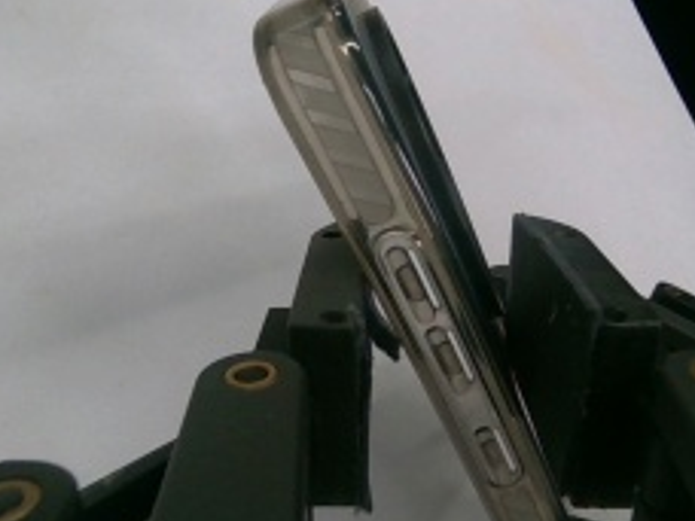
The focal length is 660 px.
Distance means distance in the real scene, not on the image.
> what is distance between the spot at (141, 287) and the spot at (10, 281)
It's about 1.2 inches.
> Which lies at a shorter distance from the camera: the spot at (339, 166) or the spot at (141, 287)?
The spot at (339, 166) is the nearer one.
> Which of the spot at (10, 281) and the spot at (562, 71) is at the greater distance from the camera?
The spot at (562, 71) is further away.
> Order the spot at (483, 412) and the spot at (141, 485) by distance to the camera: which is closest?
The spot at (141, 485) is closest.
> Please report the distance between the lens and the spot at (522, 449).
Depth: 4.0 inches.
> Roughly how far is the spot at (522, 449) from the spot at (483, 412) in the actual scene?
Best guess: 0.3 inches.
